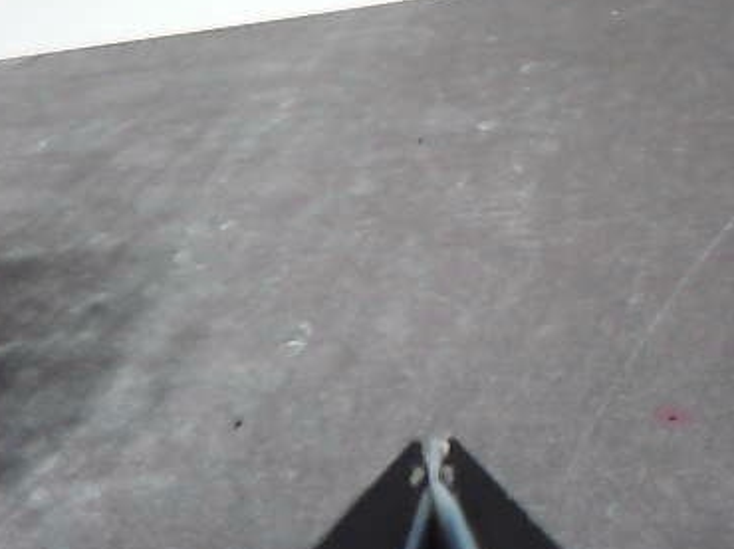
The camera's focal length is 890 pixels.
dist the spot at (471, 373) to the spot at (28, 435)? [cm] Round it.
Around 18 cm.

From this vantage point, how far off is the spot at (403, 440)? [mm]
Around 310 mm.

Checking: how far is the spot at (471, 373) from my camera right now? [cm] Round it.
Around 33 cm.

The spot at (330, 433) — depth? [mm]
Around 324 mm.

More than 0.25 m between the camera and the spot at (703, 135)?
Yes.

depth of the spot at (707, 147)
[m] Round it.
Around 0.43 m.

